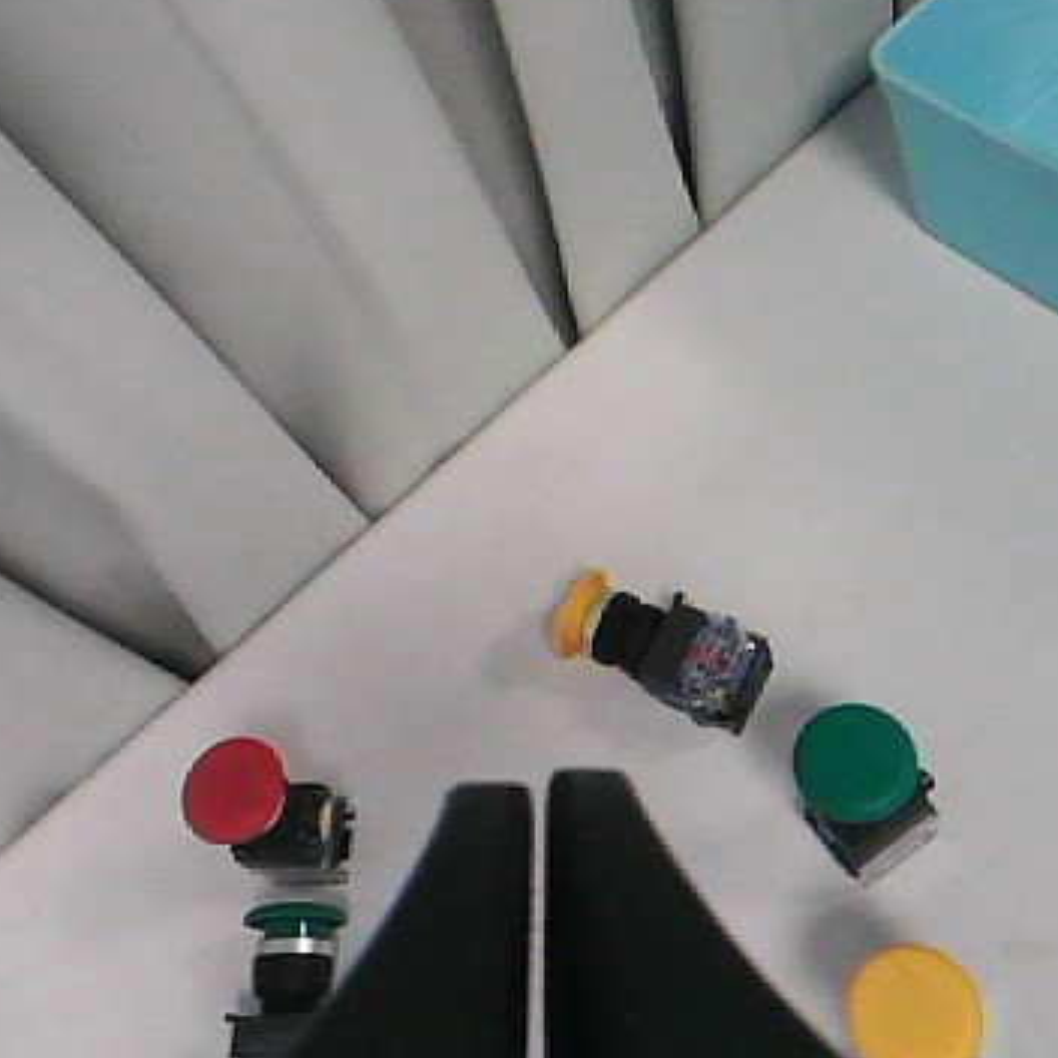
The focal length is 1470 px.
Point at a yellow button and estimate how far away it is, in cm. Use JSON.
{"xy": [915, 1005], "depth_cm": 42.2}
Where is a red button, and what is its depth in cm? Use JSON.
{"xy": [232, 788], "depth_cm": 52.0}
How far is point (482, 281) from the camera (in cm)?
58.6
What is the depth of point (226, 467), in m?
0.553
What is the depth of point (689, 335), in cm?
65.2
